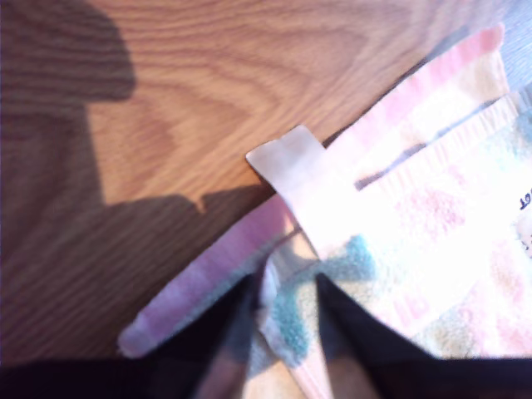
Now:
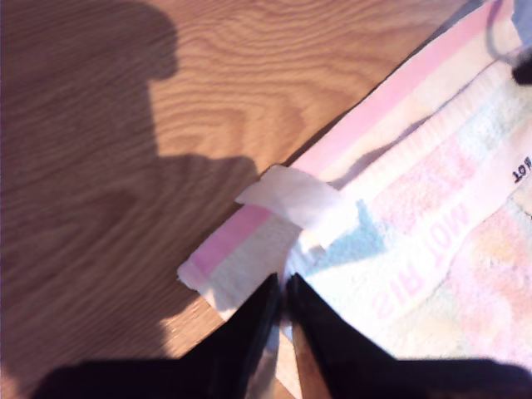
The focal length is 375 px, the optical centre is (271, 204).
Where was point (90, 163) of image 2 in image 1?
out of view
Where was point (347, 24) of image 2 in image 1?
[241, 15]
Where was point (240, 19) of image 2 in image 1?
out of view
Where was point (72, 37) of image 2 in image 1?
out of view
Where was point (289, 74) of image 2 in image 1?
[151, 72]
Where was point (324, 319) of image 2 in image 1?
on the gripper
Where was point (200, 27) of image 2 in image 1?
out of view
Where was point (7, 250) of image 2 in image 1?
out of view
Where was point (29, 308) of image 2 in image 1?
out of view
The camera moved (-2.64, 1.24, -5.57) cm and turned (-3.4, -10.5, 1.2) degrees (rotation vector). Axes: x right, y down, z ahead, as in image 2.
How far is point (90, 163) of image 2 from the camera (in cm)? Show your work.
Same point in image 1: out of view, so can't triangulate
Depth by eye ≈ 15.7 cm
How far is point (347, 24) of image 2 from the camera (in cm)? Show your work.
Same point in image 1: (241, 15)
Lens distortion: small
Without the rotation = (241, 15) rotated by (3.4, 10.5, -1.2) degrees = (306, -14)
Parallax in x = 306 - 347 = -41 px
Pixels from centre = 306 - 271 = 35 px
Depth = (focal length × move right - pixels from centre × move ahead) / parallax = (375 × (-2.64) - 35 × (-5.57)) / (-41) = (-990 - (-194.95)) / (-41) = -795.05 / (-41) = 19.4 cm
